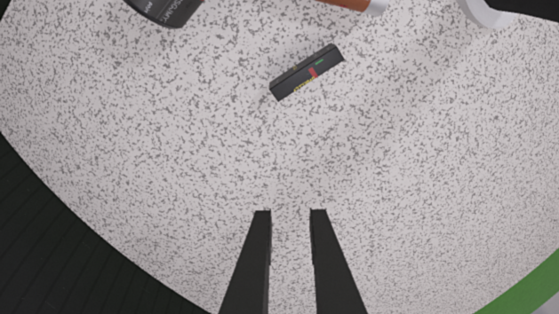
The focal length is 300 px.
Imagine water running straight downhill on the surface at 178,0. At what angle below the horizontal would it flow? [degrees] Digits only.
47
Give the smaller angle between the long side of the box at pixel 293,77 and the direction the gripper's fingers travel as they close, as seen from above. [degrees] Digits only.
32
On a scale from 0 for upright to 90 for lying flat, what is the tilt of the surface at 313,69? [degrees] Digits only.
90
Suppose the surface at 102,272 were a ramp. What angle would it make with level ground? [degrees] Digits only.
90
